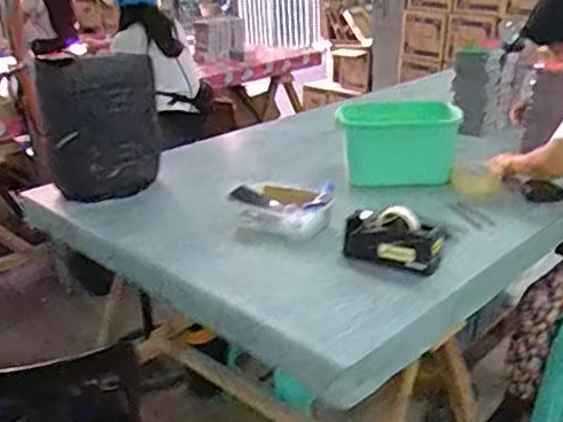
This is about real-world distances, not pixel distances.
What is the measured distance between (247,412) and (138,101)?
1.009 m

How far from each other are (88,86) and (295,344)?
906 mm

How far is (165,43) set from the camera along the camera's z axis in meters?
2.852

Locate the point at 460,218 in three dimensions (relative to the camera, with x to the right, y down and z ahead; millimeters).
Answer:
(470, 20, 1675)

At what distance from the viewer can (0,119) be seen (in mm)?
2292

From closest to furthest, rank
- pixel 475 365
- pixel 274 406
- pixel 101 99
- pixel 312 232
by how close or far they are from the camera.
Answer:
pixel 312 232
pixel 101 99
pixel 274 406
pixel 475 365

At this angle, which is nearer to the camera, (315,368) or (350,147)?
(315,368)

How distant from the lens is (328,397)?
42.06 inches

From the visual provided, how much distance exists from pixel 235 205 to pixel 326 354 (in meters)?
0.546

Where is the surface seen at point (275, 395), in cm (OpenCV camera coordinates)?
(-1.8, 57.1, 199.6)

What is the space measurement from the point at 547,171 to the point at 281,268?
2.277 feet

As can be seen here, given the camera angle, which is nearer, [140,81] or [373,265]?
[373,265]

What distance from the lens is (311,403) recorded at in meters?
1.951

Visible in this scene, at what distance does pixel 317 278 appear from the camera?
1302 millimetres

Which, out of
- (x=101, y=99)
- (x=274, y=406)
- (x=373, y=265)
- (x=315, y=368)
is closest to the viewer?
(x=315, y=368)

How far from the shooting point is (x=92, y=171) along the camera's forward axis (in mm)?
1712

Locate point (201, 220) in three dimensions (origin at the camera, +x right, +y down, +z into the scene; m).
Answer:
(-0.192, 0.023, 1.542)

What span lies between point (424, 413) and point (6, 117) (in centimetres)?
173.0

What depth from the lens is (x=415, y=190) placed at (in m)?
1.723

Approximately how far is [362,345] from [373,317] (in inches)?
3.70

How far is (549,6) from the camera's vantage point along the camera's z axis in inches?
58.04

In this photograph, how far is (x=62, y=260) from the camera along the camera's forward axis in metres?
2.438

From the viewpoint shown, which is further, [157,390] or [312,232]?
[157,390]
